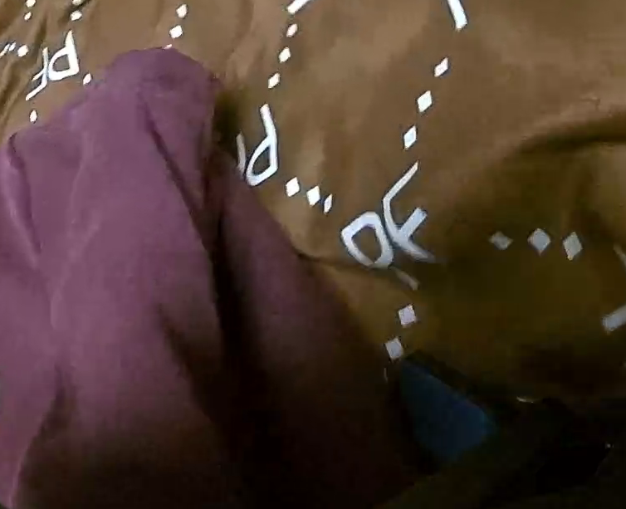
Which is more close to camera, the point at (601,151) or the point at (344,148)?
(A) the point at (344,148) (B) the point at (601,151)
(B)
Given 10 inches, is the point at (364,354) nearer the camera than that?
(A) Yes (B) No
(A)
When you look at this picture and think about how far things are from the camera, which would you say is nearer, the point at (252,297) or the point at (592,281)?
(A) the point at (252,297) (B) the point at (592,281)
(B)
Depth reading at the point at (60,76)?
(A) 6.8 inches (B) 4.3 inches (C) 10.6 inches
(C)
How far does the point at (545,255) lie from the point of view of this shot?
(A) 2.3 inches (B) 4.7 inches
(B)
